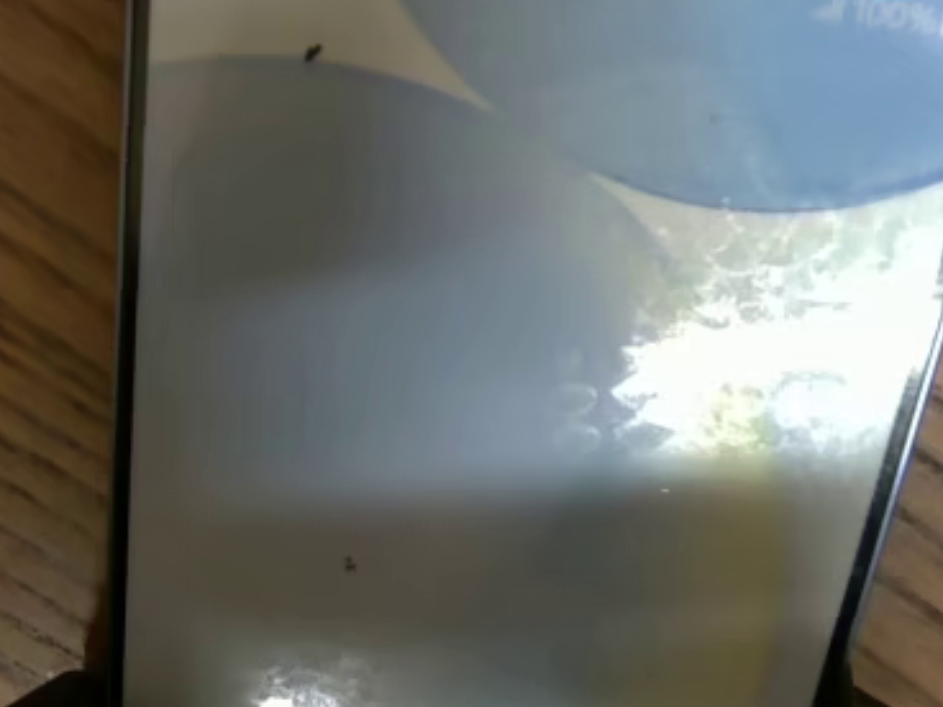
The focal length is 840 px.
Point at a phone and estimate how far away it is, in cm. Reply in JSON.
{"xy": [552, 203], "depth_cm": 7.2}
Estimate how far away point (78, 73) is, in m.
0.081
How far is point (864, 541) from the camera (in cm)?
8.0
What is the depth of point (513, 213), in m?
0.072
